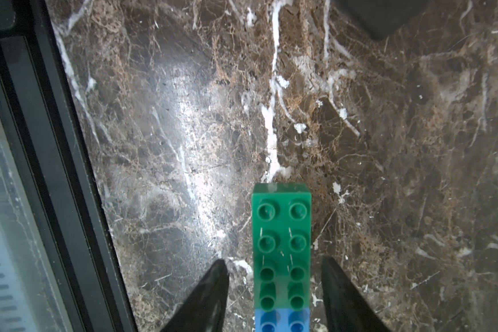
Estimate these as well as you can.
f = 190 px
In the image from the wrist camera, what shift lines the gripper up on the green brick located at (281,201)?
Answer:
Move 0.1 inches right and 1.0 inches up to align with the green brick located at (281,201).
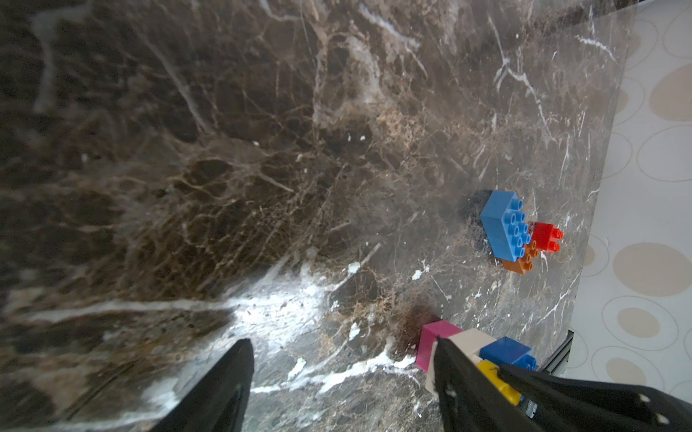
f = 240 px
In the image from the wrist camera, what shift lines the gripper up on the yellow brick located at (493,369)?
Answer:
Move 3.9 inches right and 2.7 inches down to align with the yellow brick located at (493,369).
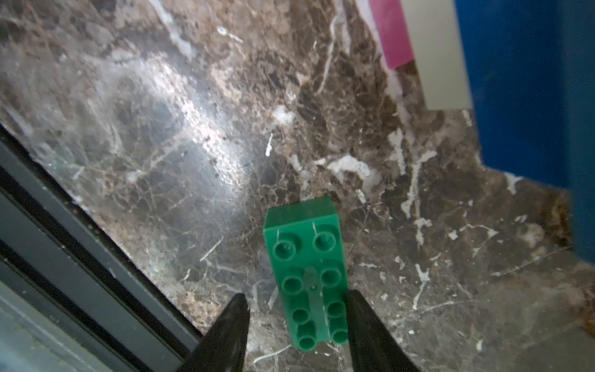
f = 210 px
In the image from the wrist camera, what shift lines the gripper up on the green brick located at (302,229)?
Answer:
Move 0.1 inches right and 1.4 inches up to align with the green brick located at (302,229).
